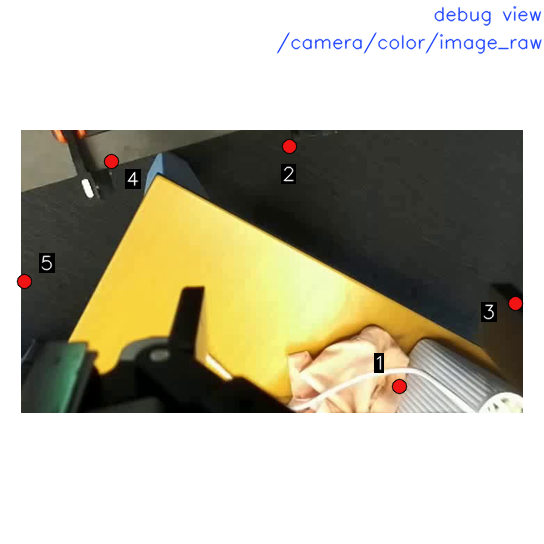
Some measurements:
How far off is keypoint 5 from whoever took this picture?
1.26 m
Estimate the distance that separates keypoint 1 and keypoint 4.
0.45 m
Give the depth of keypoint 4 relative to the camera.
0.55 m
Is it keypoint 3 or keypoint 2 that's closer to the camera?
keypoint 3
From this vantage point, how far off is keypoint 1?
0.68 m
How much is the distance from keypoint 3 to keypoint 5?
1.31 m
